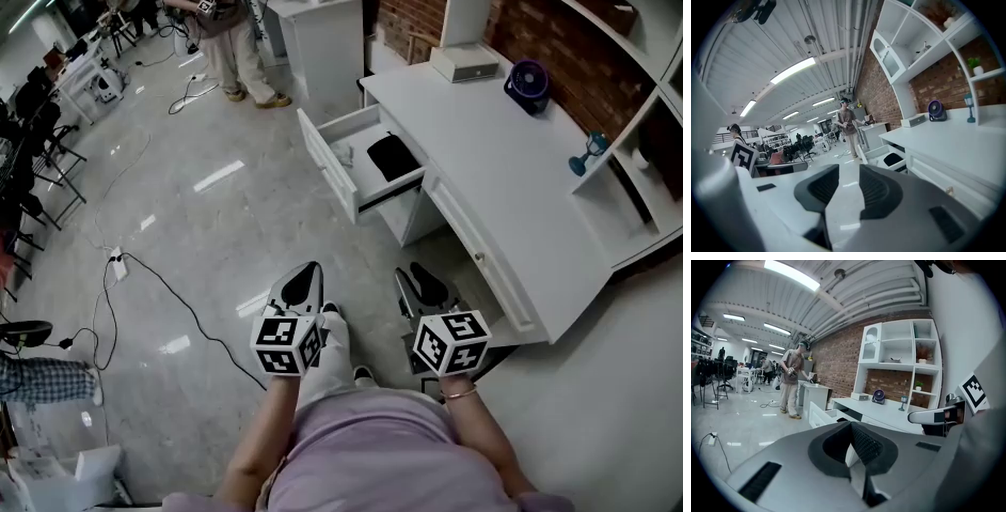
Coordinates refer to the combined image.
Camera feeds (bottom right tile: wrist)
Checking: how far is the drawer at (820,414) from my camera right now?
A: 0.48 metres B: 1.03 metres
A
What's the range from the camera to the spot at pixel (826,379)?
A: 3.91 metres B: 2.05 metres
B
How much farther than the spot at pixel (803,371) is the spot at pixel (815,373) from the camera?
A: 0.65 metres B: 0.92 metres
B
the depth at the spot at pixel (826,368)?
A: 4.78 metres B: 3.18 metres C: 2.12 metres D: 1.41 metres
C
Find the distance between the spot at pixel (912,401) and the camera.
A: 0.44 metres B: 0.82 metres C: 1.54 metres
B
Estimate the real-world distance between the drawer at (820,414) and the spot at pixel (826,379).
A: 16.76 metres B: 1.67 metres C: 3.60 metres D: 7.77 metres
B
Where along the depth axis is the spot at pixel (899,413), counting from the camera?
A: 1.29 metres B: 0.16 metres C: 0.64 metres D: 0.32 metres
C
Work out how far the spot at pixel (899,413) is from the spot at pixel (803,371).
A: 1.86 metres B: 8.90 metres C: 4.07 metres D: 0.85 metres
A
